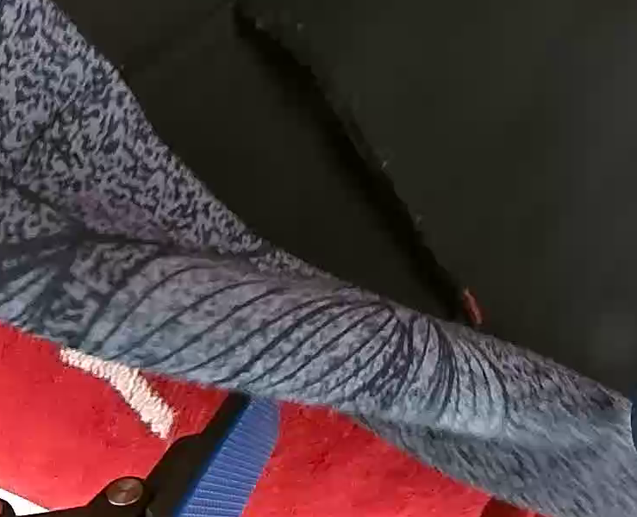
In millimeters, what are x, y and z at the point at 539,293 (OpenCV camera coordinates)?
(52, 9, 118)

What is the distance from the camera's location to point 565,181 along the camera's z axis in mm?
115

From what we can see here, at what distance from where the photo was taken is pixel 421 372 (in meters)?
0.088

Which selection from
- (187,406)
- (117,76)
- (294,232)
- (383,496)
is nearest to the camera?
(117,76)

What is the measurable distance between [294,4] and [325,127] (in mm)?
23

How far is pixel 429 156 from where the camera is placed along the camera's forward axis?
10.3 cm

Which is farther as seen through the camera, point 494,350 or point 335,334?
point 494,350

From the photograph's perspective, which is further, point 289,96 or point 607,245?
point 607,245

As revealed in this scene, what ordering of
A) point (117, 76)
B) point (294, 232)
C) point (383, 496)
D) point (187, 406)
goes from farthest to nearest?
1. point (383, 496)
2. point (187, 406)
3. point (294, 232)
4. point (117, 76)

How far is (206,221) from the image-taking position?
83mm

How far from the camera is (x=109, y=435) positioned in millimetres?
120

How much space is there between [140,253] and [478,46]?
0.260 feet

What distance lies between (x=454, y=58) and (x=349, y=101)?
26 mm

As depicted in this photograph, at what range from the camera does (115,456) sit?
124mm

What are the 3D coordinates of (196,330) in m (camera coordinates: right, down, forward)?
(-0.017, 0.009, 0.070)

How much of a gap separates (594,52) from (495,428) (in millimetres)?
95

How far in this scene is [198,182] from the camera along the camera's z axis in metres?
0.084

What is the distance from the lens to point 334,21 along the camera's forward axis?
91 mm

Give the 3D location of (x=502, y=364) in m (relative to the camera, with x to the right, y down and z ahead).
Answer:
(0.036, 0.021, 0.099)

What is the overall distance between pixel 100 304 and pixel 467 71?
0.272 ft

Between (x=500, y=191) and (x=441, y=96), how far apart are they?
0.082 feet

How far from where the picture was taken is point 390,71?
97 mm

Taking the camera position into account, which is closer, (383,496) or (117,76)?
(117,76)
